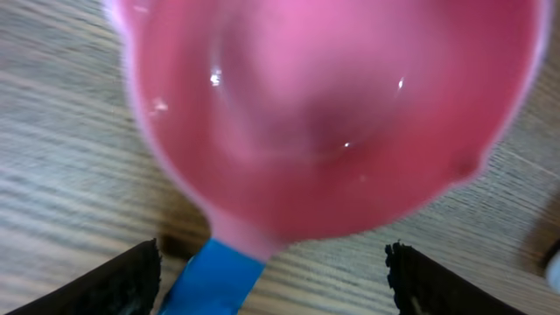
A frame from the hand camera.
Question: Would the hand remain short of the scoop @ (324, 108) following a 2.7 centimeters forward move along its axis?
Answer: nope

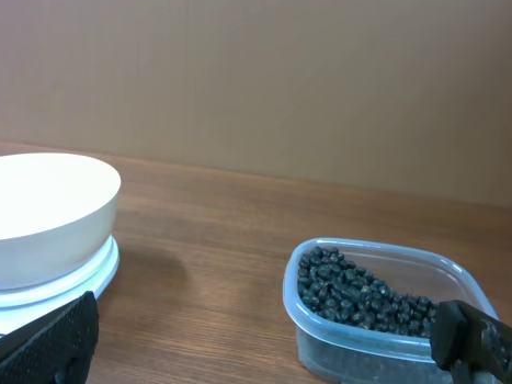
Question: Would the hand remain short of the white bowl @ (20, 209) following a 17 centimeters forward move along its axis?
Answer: yep

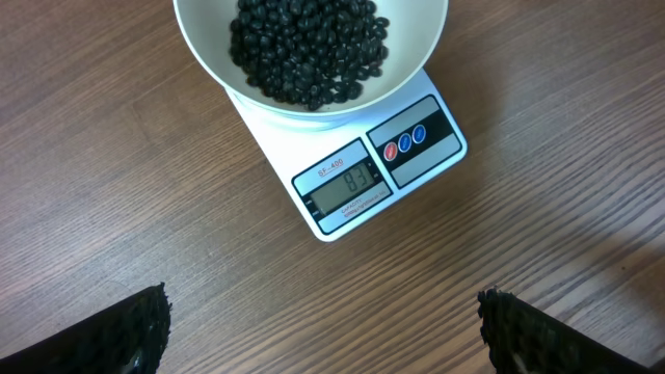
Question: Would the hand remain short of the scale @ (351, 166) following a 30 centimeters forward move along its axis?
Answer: nope

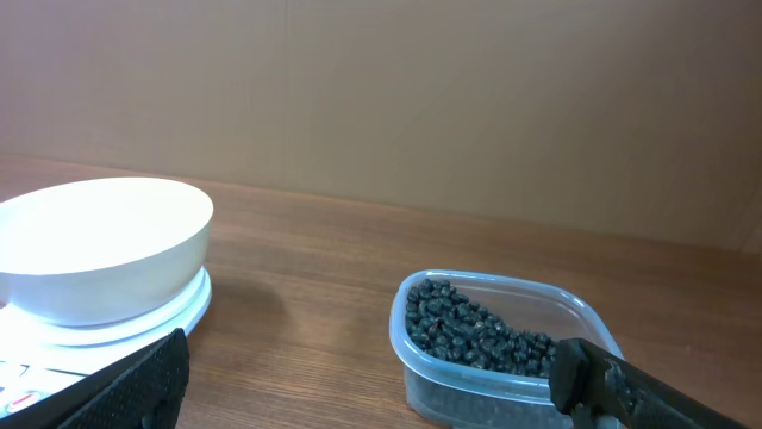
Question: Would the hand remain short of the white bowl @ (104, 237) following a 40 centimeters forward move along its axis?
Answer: nope

